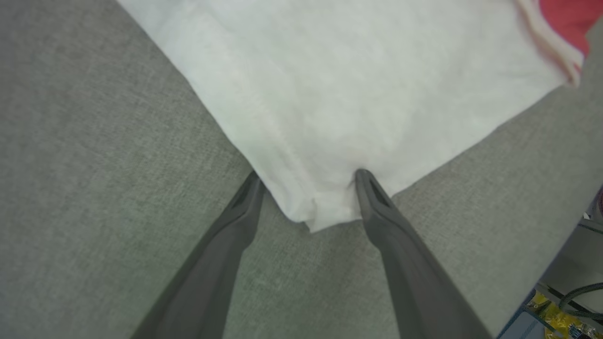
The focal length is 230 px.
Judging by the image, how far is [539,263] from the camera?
10.7cm

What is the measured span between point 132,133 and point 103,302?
67mm

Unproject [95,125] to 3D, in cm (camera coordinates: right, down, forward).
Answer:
(-6.8, -1.2, 7.4)

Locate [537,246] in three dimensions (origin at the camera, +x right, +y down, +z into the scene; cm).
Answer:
(11.4, 4.1, 10.4)

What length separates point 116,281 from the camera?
82mm

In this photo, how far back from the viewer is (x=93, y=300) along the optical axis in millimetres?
83

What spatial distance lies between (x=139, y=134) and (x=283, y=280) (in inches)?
2.99

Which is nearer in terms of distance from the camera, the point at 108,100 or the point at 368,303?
the point at 108,100

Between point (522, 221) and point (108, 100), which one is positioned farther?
point (522, 221)

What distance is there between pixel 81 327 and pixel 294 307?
8.4 cm

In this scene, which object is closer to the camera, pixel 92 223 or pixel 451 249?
pixel 92 223

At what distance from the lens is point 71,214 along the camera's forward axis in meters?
0.08

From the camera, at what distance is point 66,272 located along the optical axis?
0.262ft

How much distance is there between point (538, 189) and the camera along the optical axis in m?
0.10

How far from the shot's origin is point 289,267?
91 mm

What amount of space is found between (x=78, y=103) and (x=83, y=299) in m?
0.07

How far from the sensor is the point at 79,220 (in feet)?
0.25

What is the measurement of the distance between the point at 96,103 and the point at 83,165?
0.85 inches

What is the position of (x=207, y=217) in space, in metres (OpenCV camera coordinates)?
(-0.034, 0.020, 0.084)

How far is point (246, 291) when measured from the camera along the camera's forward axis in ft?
0.29

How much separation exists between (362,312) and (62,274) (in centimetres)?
11.9
